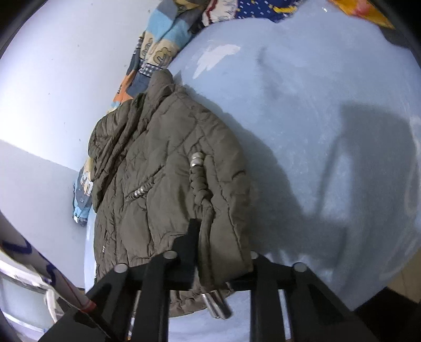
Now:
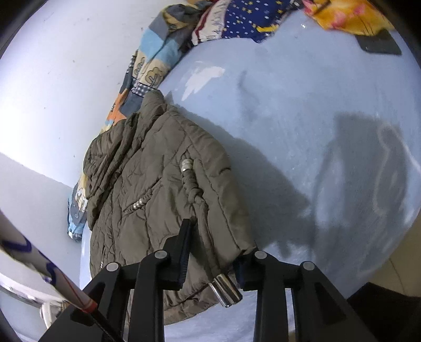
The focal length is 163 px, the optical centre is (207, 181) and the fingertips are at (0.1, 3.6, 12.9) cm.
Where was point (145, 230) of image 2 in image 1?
[145, 221]
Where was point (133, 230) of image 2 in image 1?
[134, 219]
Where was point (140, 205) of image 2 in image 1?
[141, 193]
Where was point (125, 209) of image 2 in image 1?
[127, 196]
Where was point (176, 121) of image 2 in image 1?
[185, 105]
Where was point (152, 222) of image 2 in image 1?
[153, 214]
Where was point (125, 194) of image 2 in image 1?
[128, 179]
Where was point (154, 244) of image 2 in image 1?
[155, 238]
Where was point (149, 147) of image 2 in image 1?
[153, 130]
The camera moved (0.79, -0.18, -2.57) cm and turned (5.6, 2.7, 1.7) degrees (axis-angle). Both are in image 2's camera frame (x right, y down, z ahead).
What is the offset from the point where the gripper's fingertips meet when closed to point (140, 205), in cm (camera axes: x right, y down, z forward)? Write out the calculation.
Match in image 1: (141, 193)
Lens distortion: small
Corrected for the turn = (141, 193) rotated by (-5.6, -2.7, -1.7) degrees = (132, 212)
Parallax in x = 132 − 140 = -8 px, too small to triangulate
Depth by eye ≈ 23.0 cm
Right of the camera ≈ -10.3 cm
Down from the camera ≈ 3.6 cm
Offset = (right, down, depth) − fingertips = (-10.3, 3.6, 23.0) − (0.1, 3.6, 12.9) = (-10.4, 0.0, 10.1) cm
Is that point where the fingertips would close? no
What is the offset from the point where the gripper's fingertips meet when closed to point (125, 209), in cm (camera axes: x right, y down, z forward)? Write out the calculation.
Match in image 1: (127, 196)
Lens distortion: too large to triangulate
Depth by eye ≈ 26.3 cm
Right of the camera ≈ -14.8 cm
Down from the camera ≈ 5.1 cm
Offset = (right, down, depth) − fingertips = (-14.8, 5.1, 26.3) − (0.1, 3.6, 12.9) = (-14.9, 1.5, 13.4) cm
Is that point where the fingertips would close? no
